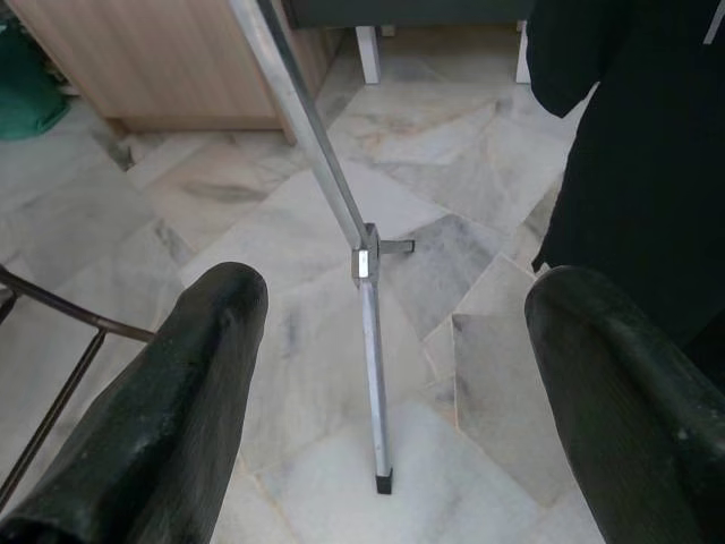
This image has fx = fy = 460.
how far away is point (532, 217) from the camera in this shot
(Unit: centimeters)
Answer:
Approximately 90.9 centimeters.
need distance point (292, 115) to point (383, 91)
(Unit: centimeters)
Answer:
Approximately 97.0 centimeters.
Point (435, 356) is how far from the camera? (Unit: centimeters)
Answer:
Approximately 79.4 centimeters.
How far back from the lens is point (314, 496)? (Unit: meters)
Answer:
Approximately 0.698 meters.
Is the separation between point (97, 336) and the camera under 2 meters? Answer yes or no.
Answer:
Yes.
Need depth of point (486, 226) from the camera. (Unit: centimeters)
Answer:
Approximately 91.9 centimeters.
